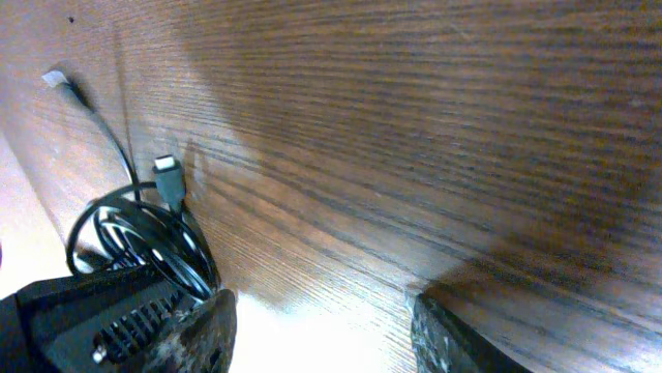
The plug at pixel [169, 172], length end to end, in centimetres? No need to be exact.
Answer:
3 centimetres
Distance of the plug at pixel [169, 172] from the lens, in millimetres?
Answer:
164 millimetres
